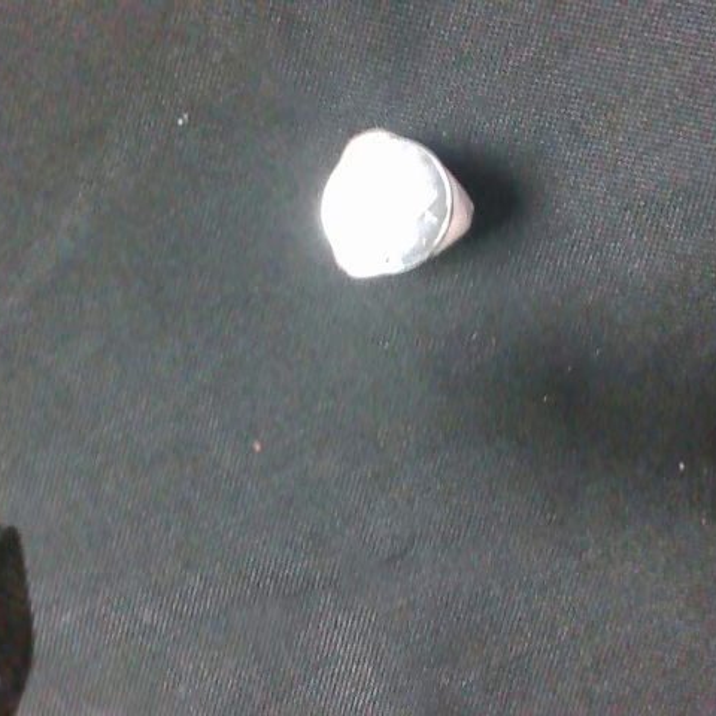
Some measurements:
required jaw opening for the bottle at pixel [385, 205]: 3.7 cm
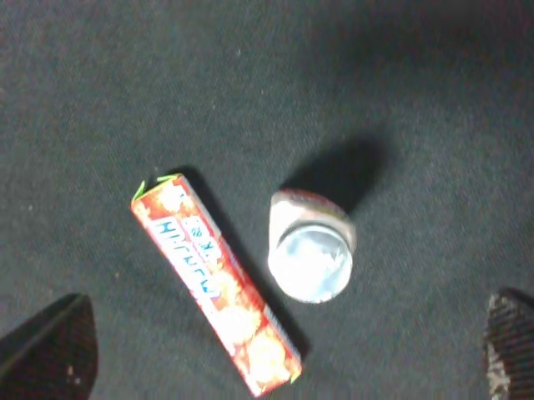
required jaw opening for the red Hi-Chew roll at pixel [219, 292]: 2.9 cm
